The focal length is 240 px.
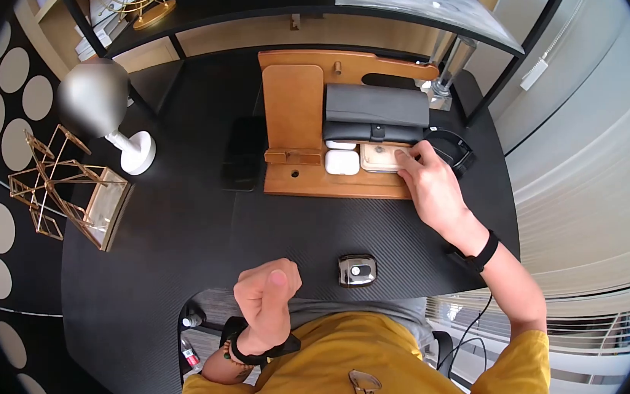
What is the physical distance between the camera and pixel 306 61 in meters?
0.30

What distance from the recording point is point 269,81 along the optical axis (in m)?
0.31

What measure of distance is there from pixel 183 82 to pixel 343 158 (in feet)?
1.58

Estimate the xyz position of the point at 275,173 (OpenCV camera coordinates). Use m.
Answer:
(-0.069, -0.041, 0.410)

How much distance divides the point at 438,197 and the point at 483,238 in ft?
0.33

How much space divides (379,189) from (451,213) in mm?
143

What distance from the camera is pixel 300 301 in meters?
0.57

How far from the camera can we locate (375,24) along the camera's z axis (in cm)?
53.9

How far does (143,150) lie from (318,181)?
1.316 feet

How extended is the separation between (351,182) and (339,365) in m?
0.31

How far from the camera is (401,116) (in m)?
0.32

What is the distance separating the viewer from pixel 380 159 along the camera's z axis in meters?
0.38

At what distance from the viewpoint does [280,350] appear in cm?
29.6

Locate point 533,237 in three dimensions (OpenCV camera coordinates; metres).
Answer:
(0.494, 0.099, 0.353)

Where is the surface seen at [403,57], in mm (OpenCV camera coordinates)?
(261, -413, 572)

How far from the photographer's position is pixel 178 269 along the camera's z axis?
0.38 metres

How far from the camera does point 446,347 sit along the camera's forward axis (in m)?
0.45

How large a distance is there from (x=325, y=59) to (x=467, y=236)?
330 mm
